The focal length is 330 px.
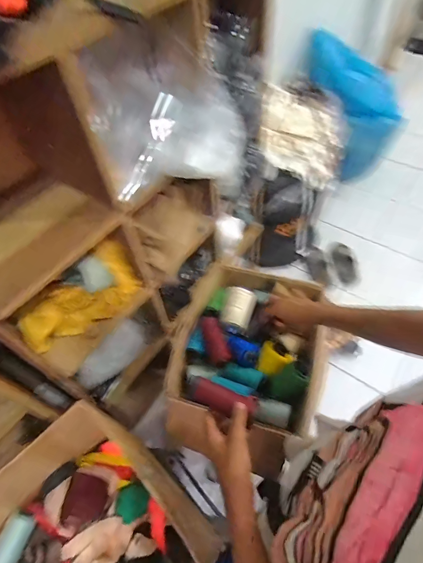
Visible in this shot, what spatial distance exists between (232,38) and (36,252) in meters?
0.786

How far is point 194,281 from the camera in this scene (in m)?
1.334

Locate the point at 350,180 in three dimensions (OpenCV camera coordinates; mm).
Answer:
(880, -643, 2081)

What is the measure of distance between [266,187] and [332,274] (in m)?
0.696

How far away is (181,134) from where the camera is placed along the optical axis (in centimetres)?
78.2

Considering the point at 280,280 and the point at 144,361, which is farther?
the point at 144,361

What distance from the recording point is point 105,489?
2.315ft

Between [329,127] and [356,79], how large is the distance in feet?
2.003

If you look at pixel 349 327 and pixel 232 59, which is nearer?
pixel 349 327

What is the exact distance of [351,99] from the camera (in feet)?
6.081

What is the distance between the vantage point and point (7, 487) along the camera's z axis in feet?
1.979

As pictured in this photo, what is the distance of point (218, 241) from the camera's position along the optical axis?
4.085 ft

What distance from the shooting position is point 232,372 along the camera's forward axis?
715mm

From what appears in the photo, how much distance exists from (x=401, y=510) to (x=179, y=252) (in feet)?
2.947

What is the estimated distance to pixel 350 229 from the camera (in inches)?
91.09

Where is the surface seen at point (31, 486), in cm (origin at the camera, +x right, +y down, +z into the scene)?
(-35.6, 40.6, 64.8)

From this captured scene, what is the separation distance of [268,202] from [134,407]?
3.524ft

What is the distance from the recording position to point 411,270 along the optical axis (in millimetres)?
1931

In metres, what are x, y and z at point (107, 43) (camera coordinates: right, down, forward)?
(-0.178, -0.408, 0.564)

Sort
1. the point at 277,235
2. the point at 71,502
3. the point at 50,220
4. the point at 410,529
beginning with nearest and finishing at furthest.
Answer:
the point at 410,529 → the point at 71,502 → the point at 50,220 → the point at 277,235

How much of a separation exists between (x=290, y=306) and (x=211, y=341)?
0.672 feet

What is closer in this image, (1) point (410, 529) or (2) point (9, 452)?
(1) point (410, 529)

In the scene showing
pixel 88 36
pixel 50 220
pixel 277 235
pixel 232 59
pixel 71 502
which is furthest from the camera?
pixel 277 235
